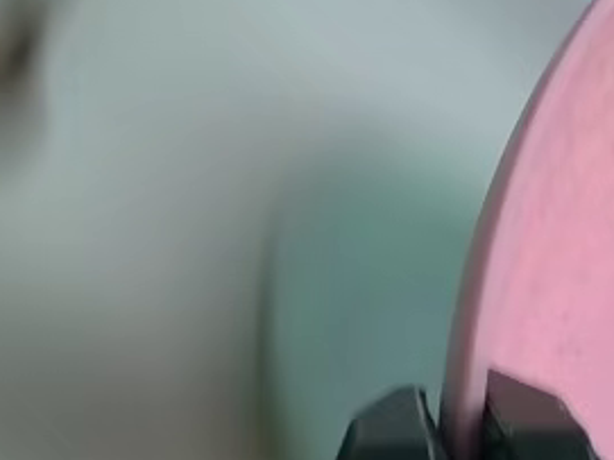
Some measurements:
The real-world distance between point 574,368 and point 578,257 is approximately 1.5 cm.
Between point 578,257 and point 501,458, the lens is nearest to point 501,458.
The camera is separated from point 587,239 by 12.2 cm.
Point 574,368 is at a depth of 11.6 cm.
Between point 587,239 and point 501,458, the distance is 5.7 cm.
